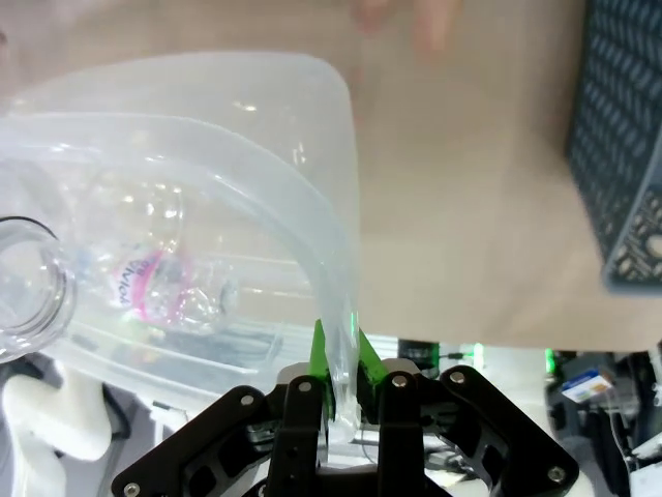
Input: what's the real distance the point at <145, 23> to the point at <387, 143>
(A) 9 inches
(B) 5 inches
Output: A
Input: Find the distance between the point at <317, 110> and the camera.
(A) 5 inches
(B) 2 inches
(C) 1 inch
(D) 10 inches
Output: D
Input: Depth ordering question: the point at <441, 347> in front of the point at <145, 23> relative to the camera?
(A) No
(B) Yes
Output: A
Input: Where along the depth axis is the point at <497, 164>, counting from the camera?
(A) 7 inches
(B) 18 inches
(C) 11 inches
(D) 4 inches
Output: C
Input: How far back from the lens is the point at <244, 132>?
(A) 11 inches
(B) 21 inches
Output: A
